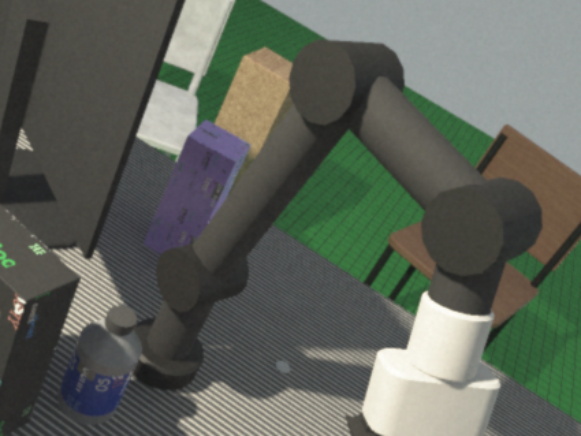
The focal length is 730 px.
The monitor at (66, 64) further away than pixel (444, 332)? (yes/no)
yes
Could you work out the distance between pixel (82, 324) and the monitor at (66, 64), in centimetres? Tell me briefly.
~30.8 centimeters
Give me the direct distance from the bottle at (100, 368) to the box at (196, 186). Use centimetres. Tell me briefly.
Roughly 33.6 centimeters in a straight line.
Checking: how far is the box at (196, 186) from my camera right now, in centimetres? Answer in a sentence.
I'd estimate 98.6 centimeters.
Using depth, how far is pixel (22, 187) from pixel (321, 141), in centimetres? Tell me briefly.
Looks like 54.4 centimeters.
